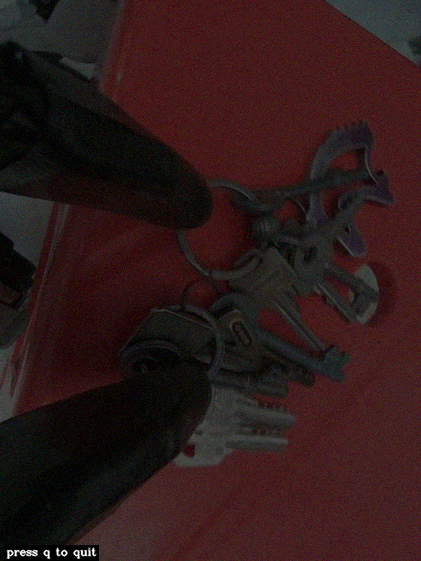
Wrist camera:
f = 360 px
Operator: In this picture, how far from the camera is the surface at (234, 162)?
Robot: 0.129m from the camera.
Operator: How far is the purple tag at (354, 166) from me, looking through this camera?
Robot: Approximately 0.157m.
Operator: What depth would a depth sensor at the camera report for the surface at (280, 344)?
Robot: Looks like 0.131m.
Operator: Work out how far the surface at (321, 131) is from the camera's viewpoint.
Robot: The surface at (321, 131) sits about 0.149m away.
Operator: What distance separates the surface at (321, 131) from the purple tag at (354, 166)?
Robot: Close to 0.022m.
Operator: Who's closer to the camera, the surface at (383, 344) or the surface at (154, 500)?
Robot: That would be the surface at (154, 500).
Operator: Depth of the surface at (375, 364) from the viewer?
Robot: It's roughly 0.156m from the lens.
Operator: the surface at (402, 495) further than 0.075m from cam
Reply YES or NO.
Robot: YES.
